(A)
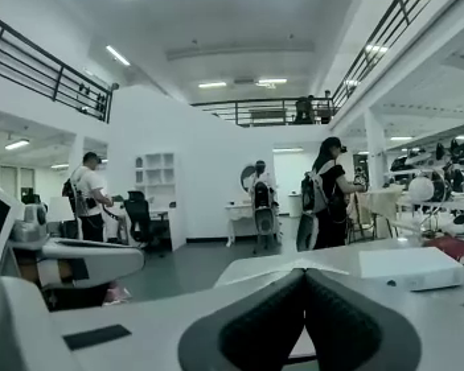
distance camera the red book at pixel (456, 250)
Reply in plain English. I'd estimate 0.42 metres.
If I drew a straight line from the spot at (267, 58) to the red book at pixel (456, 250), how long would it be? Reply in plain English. 8.10 metres
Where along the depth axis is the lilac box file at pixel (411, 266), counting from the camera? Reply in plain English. 0.43 metres from the camera.
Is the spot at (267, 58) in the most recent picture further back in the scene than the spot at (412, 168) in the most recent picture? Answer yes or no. Yes.
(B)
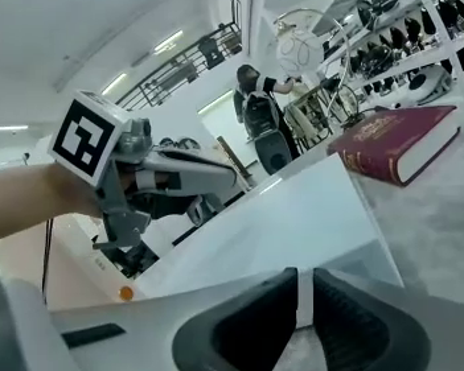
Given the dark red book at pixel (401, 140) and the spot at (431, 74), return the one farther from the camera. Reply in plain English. The spot at (431, 74) is deeper.
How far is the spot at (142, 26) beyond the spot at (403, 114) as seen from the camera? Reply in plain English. About 5.38 metres further away.
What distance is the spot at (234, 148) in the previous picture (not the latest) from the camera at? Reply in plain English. Somewhere near 4.26 metres.
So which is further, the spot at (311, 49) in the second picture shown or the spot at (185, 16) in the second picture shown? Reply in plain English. I'd go with the spot at (185, 16) in the second picture shown.
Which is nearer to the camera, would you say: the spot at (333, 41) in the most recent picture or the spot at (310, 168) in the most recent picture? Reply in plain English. The nearer one is the spot at (310, 168) in the most recent picture.
